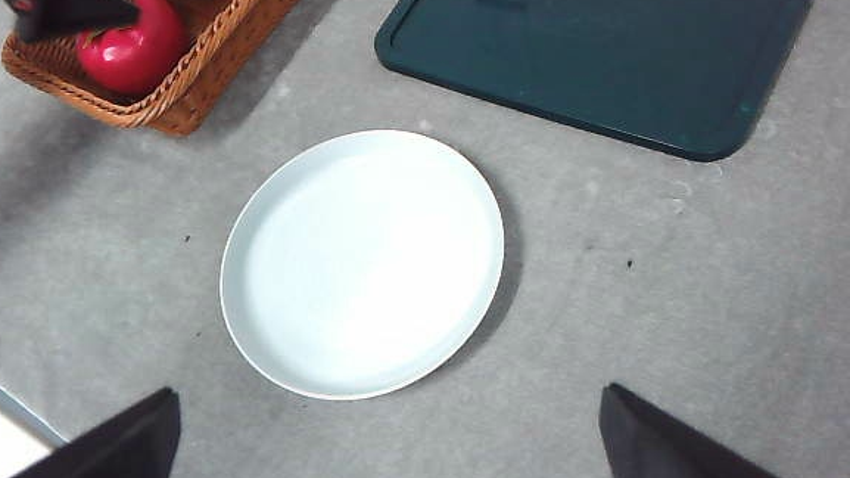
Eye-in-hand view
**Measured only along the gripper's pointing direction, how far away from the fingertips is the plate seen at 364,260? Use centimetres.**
Approximately 29.2 cm.

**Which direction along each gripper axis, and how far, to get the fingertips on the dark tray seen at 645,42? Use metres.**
It's 0.170 m to the right, 0.039 m up and 0.360 m forward in the gripper's frame.

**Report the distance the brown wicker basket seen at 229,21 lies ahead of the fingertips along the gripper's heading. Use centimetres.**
Around 40.3 cm to go.

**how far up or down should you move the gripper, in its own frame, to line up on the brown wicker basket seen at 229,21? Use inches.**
Move 2.0 in up.

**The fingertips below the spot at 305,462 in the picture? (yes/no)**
No.

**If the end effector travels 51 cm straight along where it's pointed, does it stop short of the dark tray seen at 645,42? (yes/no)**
no

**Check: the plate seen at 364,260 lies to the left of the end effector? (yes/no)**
yes

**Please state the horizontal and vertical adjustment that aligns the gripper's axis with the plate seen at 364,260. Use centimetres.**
The in-plane displacement from the gripper axis to the plate seen at 364,260 amounts to 1.7 cm to the left and 9.1 cm down.

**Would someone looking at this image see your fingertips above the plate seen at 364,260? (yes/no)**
No.

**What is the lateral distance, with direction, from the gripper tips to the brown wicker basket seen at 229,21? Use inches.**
My estimate is 4.6 in to the left.

